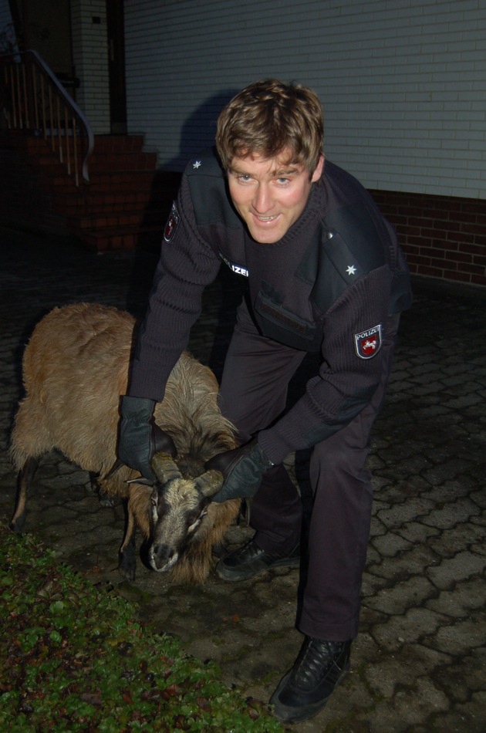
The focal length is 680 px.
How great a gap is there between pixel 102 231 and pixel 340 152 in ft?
16.0

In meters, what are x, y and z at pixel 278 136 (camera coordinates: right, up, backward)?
(0.12, 0.81, -2.40)

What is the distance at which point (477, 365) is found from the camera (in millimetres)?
7164

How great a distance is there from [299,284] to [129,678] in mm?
1962

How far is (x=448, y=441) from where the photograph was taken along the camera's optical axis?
18.3 feet

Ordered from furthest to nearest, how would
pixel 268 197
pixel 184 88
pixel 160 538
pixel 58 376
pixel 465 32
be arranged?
pixel 184 88, pixel 465 32, pixel 58 376, pixel 160 538, pixel 268 197

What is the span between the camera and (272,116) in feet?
7.93

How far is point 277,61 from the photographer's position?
1170cm

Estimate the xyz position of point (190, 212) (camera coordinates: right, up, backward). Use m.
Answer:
(-0.24, 0.68, -3.03)

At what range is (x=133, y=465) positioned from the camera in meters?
3.27

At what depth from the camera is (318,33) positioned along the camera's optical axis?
10.9 m

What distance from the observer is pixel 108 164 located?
14398mm

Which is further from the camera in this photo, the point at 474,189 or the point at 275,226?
the point at 474,189

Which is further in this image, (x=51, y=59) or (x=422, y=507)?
(x=51, y=59)

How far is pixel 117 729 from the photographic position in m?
2.88

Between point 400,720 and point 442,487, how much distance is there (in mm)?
2190

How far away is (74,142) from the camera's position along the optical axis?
1308 centimetres

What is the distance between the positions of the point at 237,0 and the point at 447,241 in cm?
604

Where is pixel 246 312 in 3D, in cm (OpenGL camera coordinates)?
(2, 28, -356)

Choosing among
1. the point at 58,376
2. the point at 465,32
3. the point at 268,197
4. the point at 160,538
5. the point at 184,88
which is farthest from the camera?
the point at 184,88

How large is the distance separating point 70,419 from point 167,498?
4.30 feet

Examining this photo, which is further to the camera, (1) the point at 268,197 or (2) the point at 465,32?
(2) the point at 465,32

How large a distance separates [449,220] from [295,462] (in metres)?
6.04
